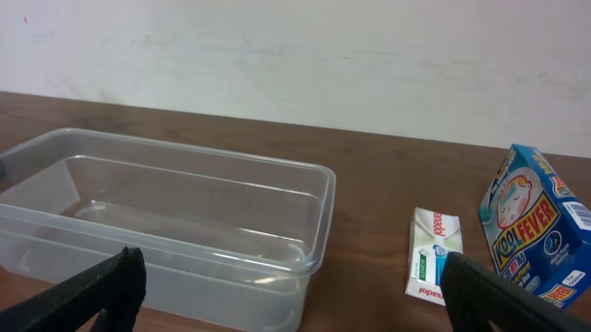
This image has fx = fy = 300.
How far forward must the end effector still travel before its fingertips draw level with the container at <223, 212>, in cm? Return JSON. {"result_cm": 22.1}
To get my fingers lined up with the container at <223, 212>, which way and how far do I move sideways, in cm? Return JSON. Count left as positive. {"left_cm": 8.2}
